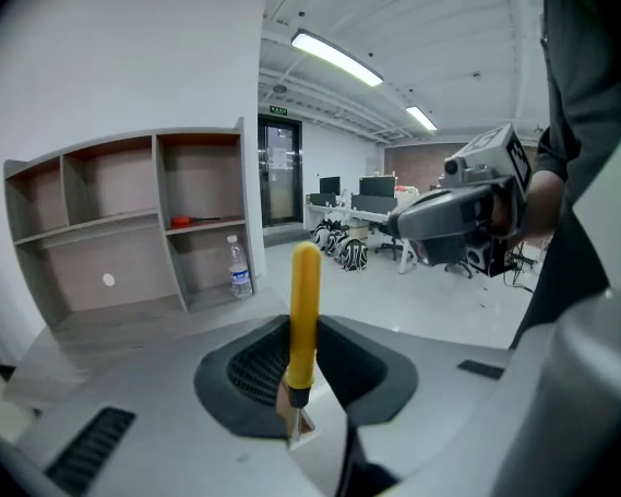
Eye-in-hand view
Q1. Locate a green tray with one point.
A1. The camera can't see the green tray from here.

